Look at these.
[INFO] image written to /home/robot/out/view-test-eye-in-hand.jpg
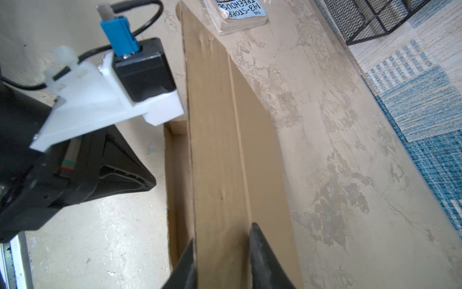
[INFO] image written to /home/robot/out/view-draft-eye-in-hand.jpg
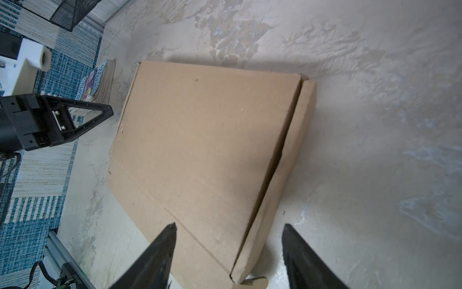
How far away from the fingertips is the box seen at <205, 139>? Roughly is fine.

9 cm

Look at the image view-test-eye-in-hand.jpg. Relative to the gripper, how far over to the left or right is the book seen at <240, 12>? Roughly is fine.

right 3 cm

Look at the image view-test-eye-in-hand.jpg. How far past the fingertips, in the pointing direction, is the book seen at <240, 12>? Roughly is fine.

38 cm

